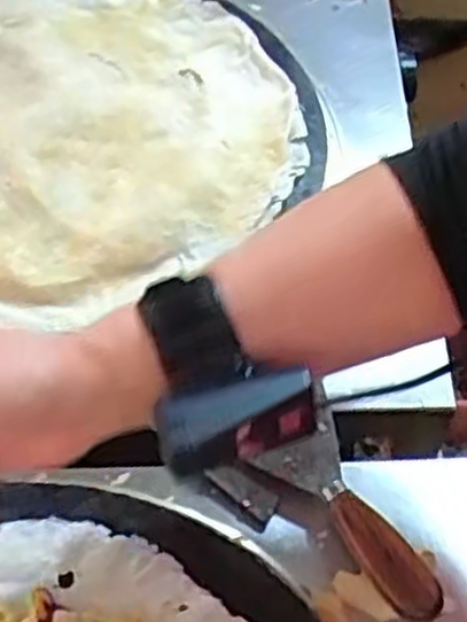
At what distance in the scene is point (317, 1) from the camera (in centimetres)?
76.6

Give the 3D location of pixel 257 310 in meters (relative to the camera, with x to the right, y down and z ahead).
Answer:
(0.012, 0.000, 0.404)

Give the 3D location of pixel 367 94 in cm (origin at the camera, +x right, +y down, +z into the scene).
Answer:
(11.0, -17.5, 70.4)

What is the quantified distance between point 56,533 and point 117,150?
10.24 inches

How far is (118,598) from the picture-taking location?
0.448 m

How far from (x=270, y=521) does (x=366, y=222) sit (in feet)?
0.631

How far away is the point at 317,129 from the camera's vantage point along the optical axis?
659 mm

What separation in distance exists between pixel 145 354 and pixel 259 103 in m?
0.292

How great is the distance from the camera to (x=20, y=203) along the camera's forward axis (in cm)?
57.4

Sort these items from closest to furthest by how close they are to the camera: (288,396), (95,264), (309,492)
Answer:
(288,396) < (309,492) < (95,264)

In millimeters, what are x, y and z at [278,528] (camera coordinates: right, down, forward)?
(26, 126, 496)

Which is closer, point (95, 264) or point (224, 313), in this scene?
point (224, 313)

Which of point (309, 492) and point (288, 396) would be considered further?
point (309, 492)

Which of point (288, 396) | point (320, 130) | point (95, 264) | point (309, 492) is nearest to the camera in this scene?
point (288, 396)

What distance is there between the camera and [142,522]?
470mm

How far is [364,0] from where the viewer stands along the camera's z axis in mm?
763

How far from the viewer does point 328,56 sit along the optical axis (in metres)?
0.728

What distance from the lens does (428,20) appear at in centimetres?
97.9

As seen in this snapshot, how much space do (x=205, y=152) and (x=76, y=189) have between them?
9.0 centimetres

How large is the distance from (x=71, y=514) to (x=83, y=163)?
0.235 m

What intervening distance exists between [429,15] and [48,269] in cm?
62.6

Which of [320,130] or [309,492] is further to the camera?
[320,130]

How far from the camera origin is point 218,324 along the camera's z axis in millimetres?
402
